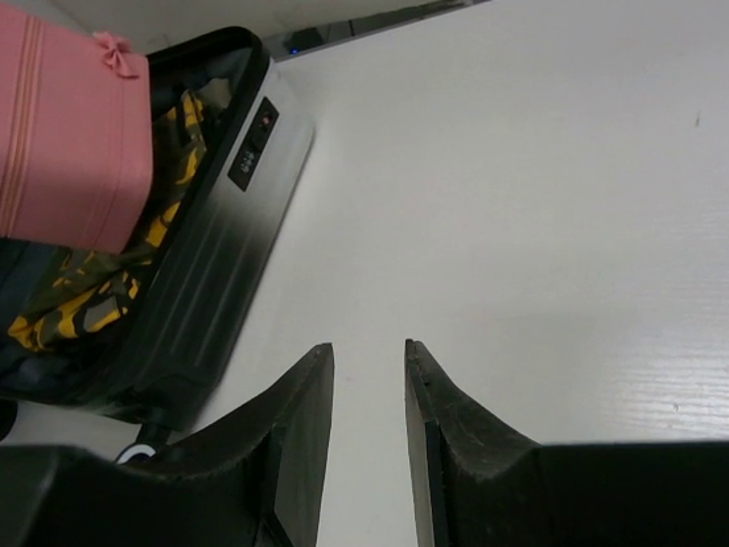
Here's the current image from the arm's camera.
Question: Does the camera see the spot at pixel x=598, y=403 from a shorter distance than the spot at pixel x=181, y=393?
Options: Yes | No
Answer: Yes

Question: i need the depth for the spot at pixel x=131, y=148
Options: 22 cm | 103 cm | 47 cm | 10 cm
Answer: 47 cm

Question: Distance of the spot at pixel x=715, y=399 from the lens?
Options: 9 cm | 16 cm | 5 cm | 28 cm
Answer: 28 cm

